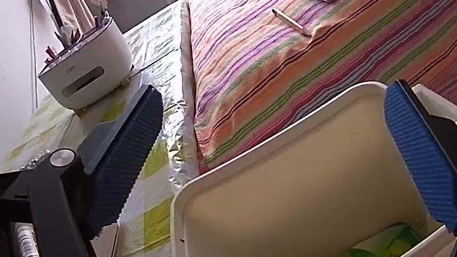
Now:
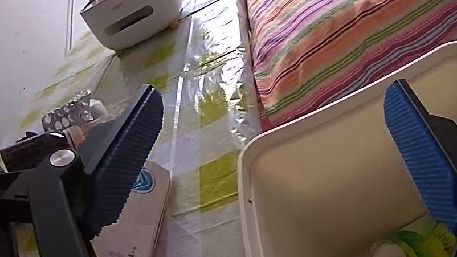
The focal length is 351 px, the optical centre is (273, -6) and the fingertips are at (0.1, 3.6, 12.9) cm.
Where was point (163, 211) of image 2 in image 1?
[113, 253]
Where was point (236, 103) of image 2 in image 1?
[174, 154]
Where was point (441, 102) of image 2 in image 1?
[357, 140]
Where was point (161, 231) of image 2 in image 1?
out of view
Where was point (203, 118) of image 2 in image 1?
[147, 169]
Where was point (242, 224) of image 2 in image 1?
out of view
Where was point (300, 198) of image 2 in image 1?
[233, 234]
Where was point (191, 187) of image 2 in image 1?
[136, 231]
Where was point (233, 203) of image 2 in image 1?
[168, 242]
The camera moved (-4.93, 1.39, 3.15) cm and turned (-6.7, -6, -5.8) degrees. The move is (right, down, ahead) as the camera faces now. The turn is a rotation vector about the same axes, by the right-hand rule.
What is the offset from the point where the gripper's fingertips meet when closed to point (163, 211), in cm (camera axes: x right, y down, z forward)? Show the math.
Match in image 1: (113, 253)
Lens distortion: too large to triangulate
Depth ≈ 22.6 cm
Right of the camera ≈ -8.6 cm
Down from the camera ≈ 17.0 cm
Offset = (right, down, depth) − fingertips = (-8.6, 17.0, 22.6) − (0.1, 3.6, 12.9) = (-8.7, 13.4, 9.7) cm
Would the fingertips close on that exact spot? no
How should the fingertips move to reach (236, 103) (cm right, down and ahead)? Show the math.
Match in image 1: (174, 154)
Lens distortion: too large to triangulate
Depth ≈ 34.8 cm
Right of the camera ≈ -3.9 cm
Down from the camera ≈ 11.3 cm
Offset = (right, down, depth) − fingertips = (-3.9, 11.3, 34.8) − (0.1, 3.6, 12.9) = (-4.0, 7.7, 21.9) cm
Would the fingertips close on that exact spot? no
